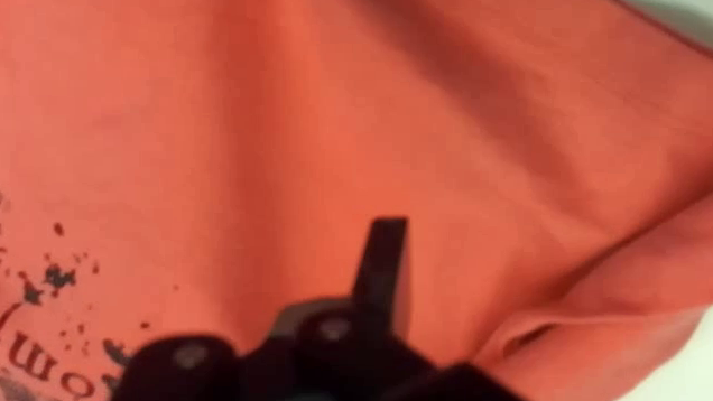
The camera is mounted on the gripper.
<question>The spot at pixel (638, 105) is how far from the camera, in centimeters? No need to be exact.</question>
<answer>about 21 cm</answer>
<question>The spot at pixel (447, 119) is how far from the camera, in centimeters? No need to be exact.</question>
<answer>about 23 cm</answer>
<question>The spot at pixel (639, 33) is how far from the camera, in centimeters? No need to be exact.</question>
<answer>about 21 cm</answer>
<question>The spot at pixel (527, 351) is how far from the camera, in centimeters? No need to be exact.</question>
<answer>about 24 cm</answer>
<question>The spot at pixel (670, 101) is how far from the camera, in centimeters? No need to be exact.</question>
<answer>about 21 cm</answer>
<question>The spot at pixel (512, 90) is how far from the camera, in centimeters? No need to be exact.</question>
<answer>about 22 cm</answer>
